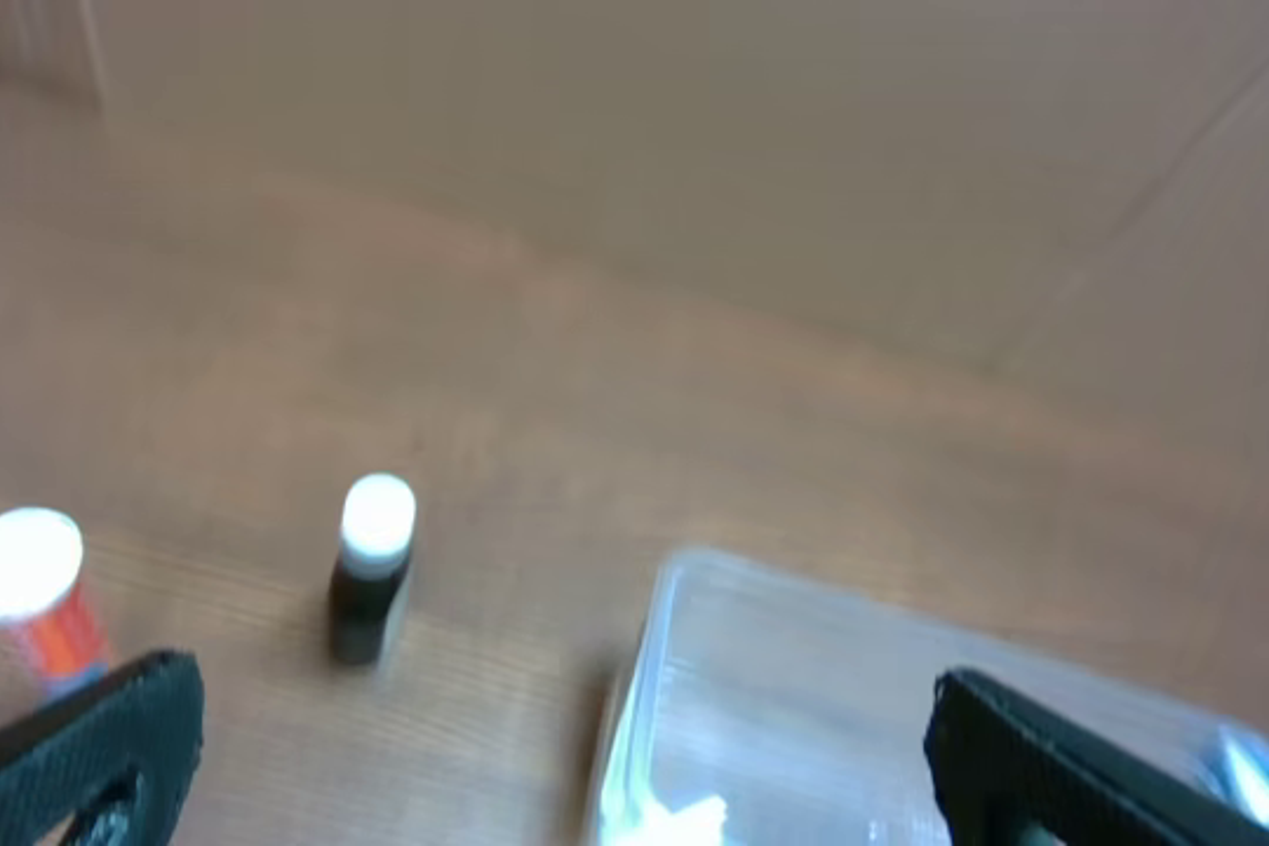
From the camera's view, is it untrue that the dark bottle at (367, 583) is not to the left of the white cap at (24, 551)?
Answer:
no
Which way would a fan aimed from the white cap at (24, 551) at the dark bottle at (367, 583) push the air, left or right as seen by the camera?
Answer:
right
